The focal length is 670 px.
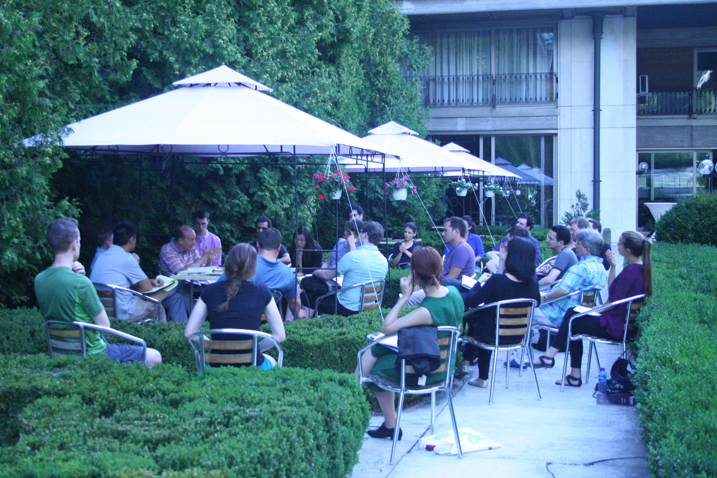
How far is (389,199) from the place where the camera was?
16.9 meters

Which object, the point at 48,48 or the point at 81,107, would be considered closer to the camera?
the point at 48,48

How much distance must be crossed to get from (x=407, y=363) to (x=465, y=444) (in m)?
0.72

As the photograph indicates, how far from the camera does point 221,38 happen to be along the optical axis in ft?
33.1

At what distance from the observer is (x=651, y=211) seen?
74.2ft

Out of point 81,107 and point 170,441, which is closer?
point 170,441

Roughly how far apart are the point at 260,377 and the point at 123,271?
122 inches

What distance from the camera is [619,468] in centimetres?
421

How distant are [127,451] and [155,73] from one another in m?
8.46

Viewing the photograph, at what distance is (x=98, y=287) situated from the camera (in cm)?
630

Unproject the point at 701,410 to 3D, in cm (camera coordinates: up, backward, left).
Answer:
(-85, -332, -170)

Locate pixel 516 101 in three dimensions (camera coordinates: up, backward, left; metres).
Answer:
(4.33, -21.09, -4.96)

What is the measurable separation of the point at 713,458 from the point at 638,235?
12.0 feet

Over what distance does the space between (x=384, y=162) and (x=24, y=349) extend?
18.1 ft

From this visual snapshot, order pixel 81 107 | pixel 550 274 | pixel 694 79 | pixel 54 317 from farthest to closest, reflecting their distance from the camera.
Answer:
pixel 694 79 → pixel 81 107 → pixel 550 274 → pixel 54 317

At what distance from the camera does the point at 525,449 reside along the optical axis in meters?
4.52

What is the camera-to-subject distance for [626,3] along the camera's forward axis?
19.4m

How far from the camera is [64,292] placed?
4473mm

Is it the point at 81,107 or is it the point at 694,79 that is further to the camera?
the point at 694,79

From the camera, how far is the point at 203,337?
14.5 feet

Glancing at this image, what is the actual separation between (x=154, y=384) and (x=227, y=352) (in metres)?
0.75

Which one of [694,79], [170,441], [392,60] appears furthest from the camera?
[694,79]

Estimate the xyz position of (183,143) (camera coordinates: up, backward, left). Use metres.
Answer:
(0.89, -6.24, 1.63)
